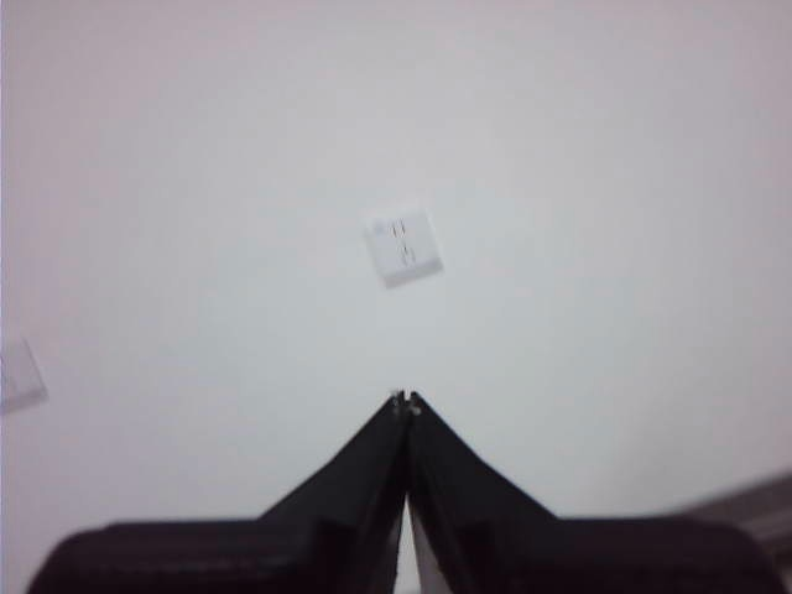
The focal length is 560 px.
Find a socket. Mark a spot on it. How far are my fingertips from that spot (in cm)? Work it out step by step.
Where the fingertips would meet: pixel (405, 411), depth ≈ 13.3 cm
Socket: pixel (404, 245), depth ≈ 73.9 cm
Forward = object depth - fingertip depth = 73.9 - 13.3 = 60.6 cm
Right of the fingertips ≈ -0.2 cm
Down from the fingertips ≈ -9.6 cm
Straight-line distance = √(forward² + right² + down²) = √(60.6² + (-0.2)² + (-9.6)²) = 61.4 cm
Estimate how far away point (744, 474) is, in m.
0.84
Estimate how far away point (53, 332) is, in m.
0.71
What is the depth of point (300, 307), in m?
0.74
